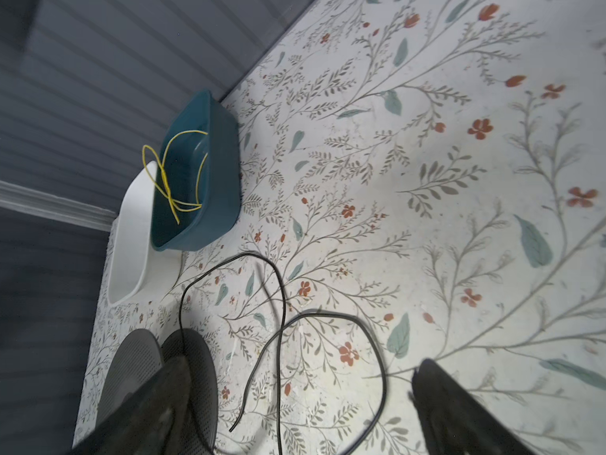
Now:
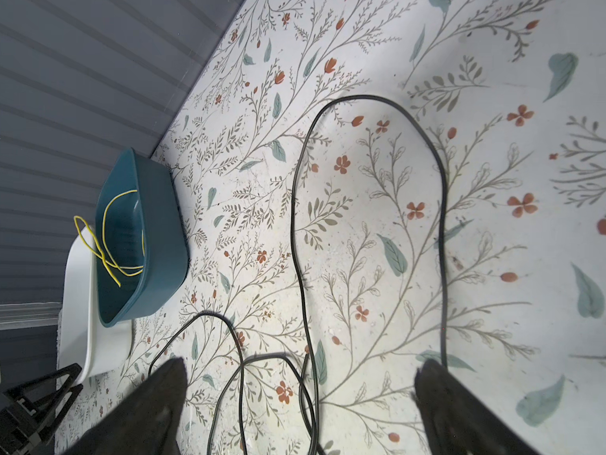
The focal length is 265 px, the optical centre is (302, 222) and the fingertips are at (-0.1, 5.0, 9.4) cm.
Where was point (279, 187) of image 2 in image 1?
[386, 142]
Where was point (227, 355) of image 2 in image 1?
[286, 301]
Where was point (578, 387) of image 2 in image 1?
out of view
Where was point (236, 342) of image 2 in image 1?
[299, 291]
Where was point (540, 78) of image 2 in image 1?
out of view
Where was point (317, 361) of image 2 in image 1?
[398, 333]
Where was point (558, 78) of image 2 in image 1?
out of view
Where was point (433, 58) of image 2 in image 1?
out of view
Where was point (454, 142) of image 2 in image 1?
out of view
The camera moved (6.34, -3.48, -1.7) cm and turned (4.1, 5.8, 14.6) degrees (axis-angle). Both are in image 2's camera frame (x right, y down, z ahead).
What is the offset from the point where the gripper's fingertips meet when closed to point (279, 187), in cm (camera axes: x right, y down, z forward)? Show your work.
Same point in image 1: (386, 142)
Lens distortion: small
With the camera's turn undone = (386, 142) rotated by (-4.1, -5.8, -14.6) degrees = (337, 149)
Shift in x = 337 - 279 = 58 px
Pixels from centre = 337 - 302 = 35 px
Depth = (focal length * move right - pixels from centre * move ahead) / shift = (265 * 6.34 - 35 * (-1.7)) / 58 = (1680.1 - (-59.5)) / 58 = 1739.6 / 58 = 30.0 cm
Right of the camera ~ -2.6 cm
Down from the camera ~ -3.7 cm
From the fingertips = (right, down, depth) - fingertips = (-2.6, -3.7, 30.0) - (-0.1, 5.0, 9.4) = (-2.5, -8.7, 20.6) cm
Between the fingers? no
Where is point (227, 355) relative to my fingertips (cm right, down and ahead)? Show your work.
Same point in image 1: (286, 301)
Lens distortion: small
With the camera's turn undone = (286, 301) rotated by (-4.1, -5.8, -14.6) degrees = (282, 328)
Shift in x = 282 - 227 = 55 px
Pixels from centre = 282 - 302 = -20 px
Depth = (focal length * move right - pixels from centre * move ahead) / shift = (265 * 6.34 - (-20) * (-1.7)) / 55 = (1680.1 - 34) / 55 = 1646.1 / 55 = 29.9 cm
Right of the camera ~ -8.4 cm
Down from the camera ~ 14.1 cm
From the fingertips = (right, down, depth) - fingertips = (-8.4, 14.1, 29.9) - (-0.1, 5.0, 9.4) = (-8.3, 9.1, 20.5) cm
Between the fingers? no
